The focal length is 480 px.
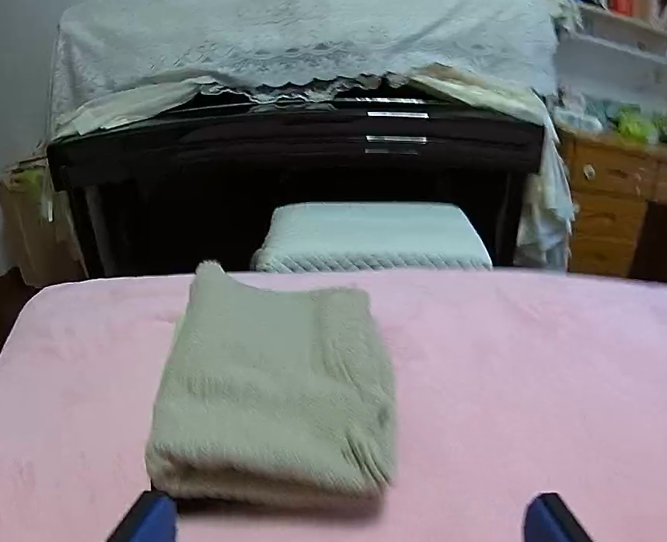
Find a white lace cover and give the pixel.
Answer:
(304, 28)

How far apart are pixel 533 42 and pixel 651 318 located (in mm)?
967

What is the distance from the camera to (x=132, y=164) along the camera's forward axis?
1.373m

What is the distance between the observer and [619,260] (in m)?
1.483

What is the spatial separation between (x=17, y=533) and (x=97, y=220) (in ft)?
4.501

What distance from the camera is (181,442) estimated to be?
43.7cm

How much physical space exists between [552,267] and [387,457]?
121.8cm

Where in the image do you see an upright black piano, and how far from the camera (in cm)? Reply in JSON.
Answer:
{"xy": [296, 152], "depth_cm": 138.8}

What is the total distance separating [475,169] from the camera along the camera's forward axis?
1.379m

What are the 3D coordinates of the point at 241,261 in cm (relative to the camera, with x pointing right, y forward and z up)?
(-33.5, 174.6, 4.0)

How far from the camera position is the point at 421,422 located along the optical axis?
56.2cm

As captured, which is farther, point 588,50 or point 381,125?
point 588,50

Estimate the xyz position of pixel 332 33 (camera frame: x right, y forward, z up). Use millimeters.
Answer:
(-7, 1322, 722)

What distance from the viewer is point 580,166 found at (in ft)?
4.432

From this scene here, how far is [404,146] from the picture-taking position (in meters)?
1.353

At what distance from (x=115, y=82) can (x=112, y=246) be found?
2.157 ft

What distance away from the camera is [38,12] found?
5.212 feet

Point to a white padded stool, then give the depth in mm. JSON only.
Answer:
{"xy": [369, 239], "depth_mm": 1206}

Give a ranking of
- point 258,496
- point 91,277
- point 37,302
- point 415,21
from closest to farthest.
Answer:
point 258,496, point 37,302, point 415,21, point 91,277

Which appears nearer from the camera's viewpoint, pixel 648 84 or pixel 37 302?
pixel 37 302
